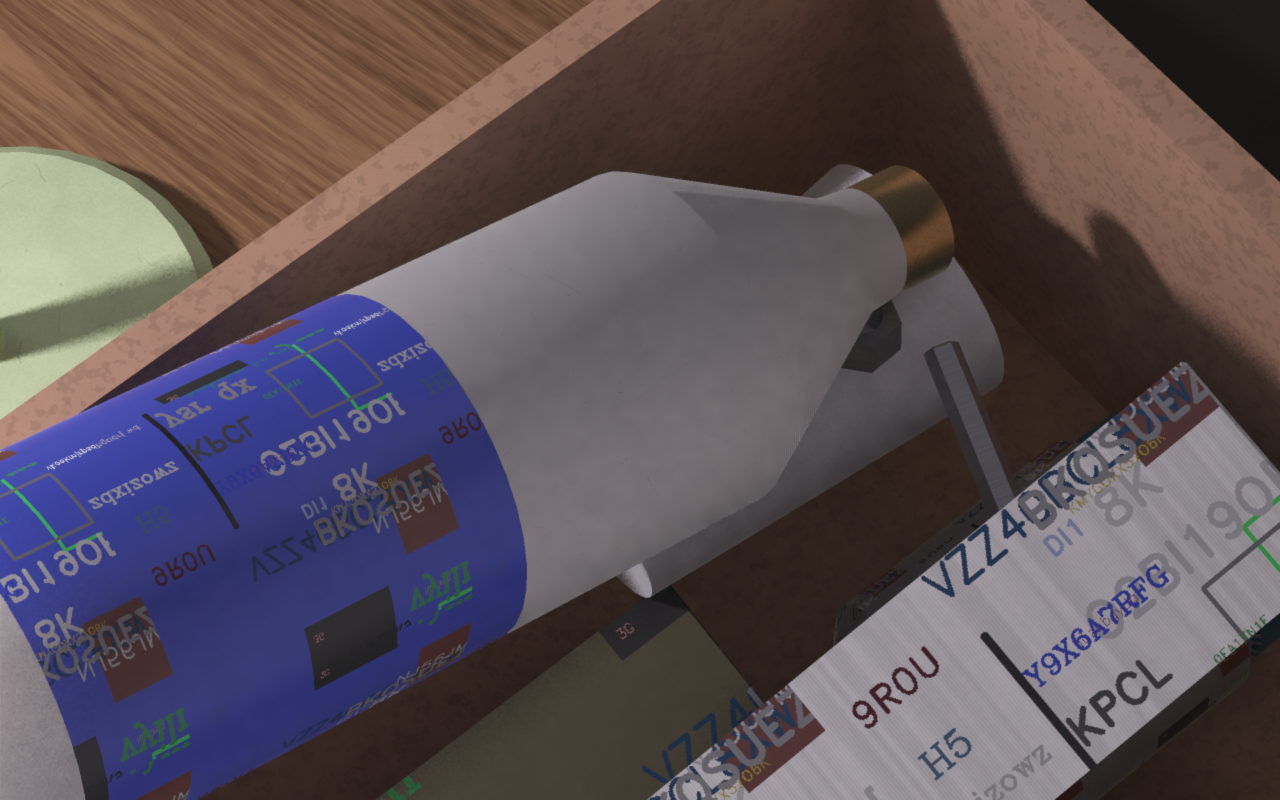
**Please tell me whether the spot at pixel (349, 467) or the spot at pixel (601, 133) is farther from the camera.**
The spot at pixel (601, 133)

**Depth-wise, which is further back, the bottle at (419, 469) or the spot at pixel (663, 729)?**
The spot at pixel (663, 729)

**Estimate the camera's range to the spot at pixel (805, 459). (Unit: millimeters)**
About 892 mm

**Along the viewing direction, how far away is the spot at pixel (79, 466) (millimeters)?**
About 734 mm

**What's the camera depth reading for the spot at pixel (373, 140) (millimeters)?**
About 1056 mm

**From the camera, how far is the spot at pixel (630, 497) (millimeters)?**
About 786 mm

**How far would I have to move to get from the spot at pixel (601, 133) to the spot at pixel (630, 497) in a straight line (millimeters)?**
About 141 mm

